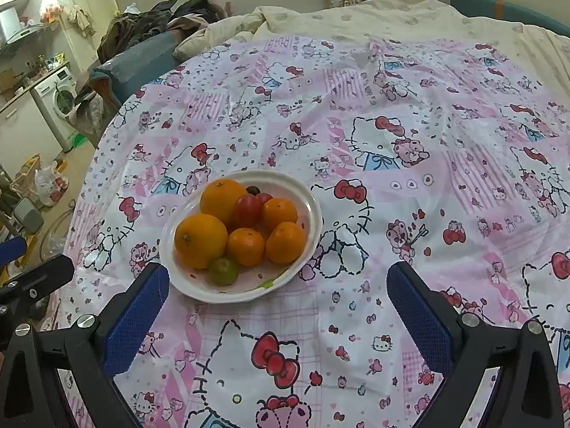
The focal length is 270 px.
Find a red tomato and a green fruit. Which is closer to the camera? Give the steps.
Red tomato: at (248, 206), depth: about 29.6 cm
Green fruit: at (224, 271), depth: about 26.7 cm
Comparison: 26.7 < 29.6
Closer to the camera: green fruit
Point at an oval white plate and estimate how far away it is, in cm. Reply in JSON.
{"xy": [258, 280], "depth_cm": 27.1}
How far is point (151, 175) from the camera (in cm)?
42.4
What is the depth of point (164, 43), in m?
0.730
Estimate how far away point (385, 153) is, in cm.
36.0
